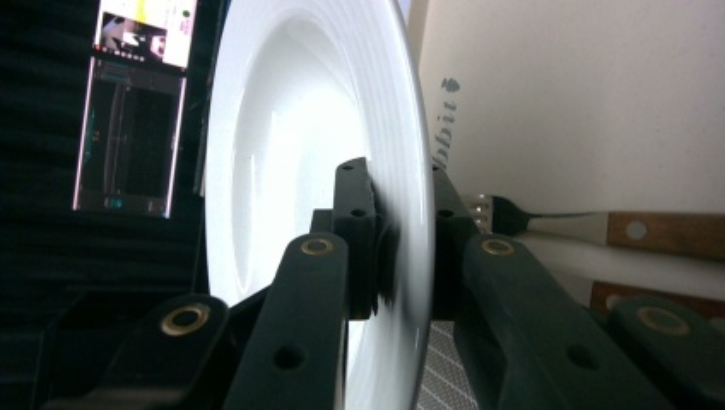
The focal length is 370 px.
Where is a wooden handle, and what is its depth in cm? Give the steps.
Location: (683, 234)
Edge pixels: (665, 252), (666, 214)
Apparent size = sqrt((666 - 665)**2 + (252 - 214)**2) = 38 px
True size ~ 1.2 cm
Depth = focal length * true size / apparent size = 370 * 1.2 / 38 = 11.7 cm
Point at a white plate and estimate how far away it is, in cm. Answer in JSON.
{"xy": [315, 101], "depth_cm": 17.2}
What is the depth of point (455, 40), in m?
0.237
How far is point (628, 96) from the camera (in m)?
0.138
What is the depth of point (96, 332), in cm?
140.9
